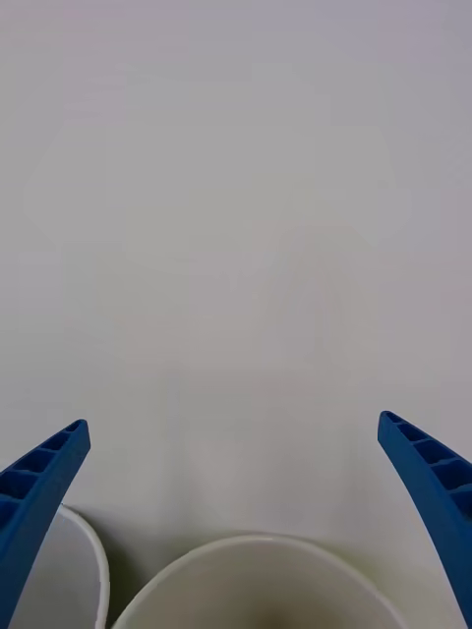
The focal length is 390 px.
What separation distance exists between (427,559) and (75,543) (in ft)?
0.89

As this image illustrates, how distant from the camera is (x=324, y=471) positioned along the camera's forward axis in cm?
27.6

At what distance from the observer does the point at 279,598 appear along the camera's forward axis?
0.987ft

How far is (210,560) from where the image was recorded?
0.939 feet

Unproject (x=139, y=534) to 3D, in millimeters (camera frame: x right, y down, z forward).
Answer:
(-78, 182, 321)

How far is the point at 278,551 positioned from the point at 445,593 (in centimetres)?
12.9

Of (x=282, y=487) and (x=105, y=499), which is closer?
(x=282, y=487)

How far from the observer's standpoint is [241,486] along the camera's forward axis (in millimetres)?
288

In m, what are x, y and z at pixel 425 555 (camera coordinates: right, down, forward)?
(0.141, 0.175, 0.279)

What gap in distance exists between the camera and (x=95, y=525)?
0.33m

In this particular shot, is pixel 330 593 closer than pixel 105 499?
Yes

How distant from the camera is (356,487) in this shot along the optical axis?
0.902ft

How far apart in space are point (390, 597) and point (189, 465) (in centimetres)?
18.8

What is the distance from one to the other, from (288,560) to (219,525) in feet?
0.19

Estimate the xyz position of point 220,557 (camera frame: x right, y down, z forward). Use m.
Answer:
(-0.009, 0.181, 0.288)

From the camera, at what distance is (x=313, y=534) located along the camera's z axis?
289mm

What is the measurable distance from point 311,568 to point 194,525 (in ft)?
0.31

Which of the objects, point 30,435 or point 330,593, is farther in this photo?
point 30,435

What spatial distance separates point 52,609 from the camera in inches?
12.78

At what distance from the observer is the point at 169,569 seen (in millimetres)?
274
